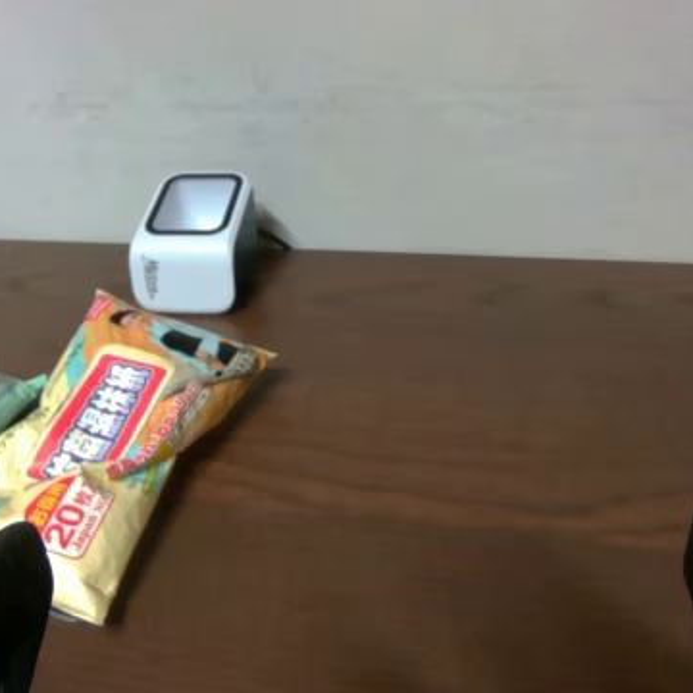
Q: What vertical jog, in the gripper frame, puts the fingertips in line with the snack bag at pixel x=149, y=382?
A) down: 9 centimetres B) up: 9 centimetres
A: A) down: 9 centimetres
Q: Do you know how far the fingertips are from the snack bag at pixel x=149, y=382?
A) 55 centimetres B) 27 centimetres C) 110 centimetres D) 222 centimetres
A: B) 27 centimetres
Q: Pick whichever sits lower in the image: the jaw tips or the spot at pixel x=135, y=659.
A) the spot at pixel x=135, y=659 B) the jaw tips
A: A) the spot at pixel x=135, y=659
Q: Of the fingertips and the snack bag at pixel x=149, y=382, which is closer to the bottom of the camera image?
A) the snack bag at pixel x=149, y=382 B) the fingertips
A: B) the fingertips
